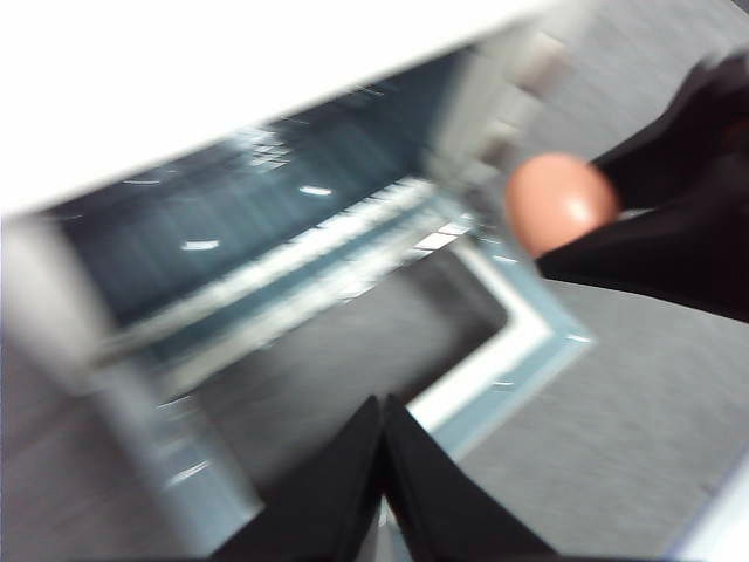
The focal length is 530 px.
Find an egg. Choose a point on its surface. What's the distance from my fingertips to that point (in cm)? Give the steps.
Where the fingertips would meet: at (387, 409), depth ≈ 12.3 cm
Egg: at (559, 198), depth ≈ 18.3 cm
Forward = object depth − fingertip depth = 18.3 − 12.3 = 6.0 cm
Right of the fingertips ≈ 6.0 cm
Down from the fingertips ≈ -5.8 cm
Total distance = √(forward² + right² + down²) = √(6.0² + 6.0² + (-5.8)²) = 10.3 cm
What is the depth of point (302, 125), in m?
0.444
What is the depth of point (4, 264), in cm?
19.5
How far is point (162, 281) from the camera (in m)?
0.369
